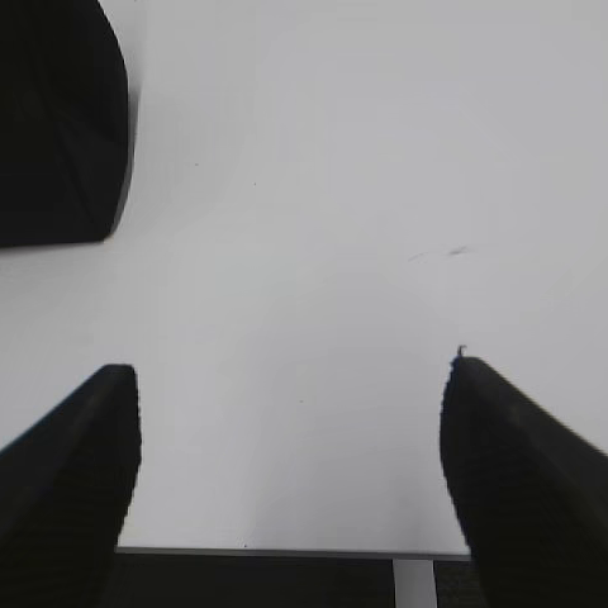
The forward distance from the fingertips along the gripper's pointing direction to the bag at column 24, row 167 is twenty-six centimetres.
Measured against the claw, the bag at column 24, row 167 lies left.
